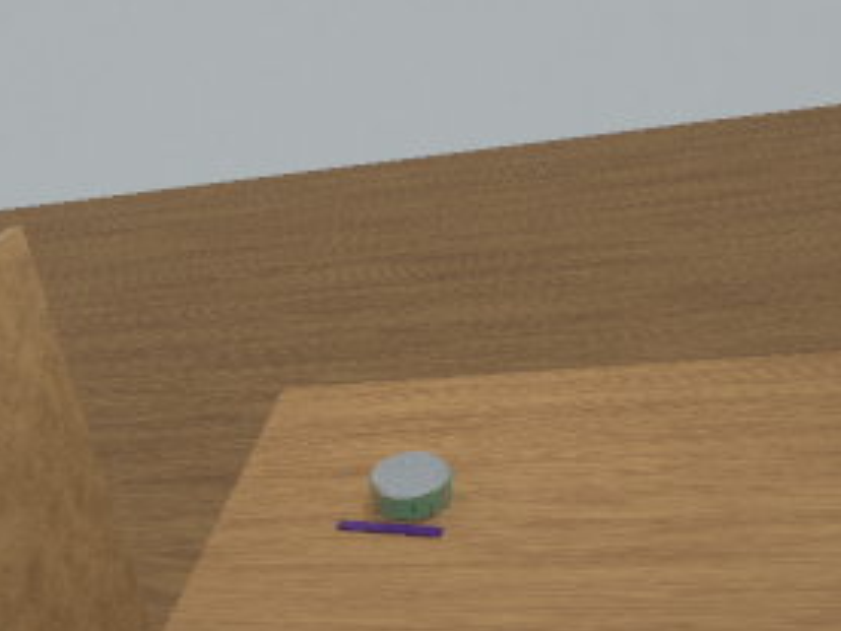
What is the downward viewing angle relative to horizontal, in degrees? 23
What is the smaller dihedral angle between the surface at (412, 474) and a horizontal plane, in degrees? 1
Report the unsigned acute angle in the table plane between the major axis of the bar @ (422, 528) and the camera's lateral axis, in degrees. 15
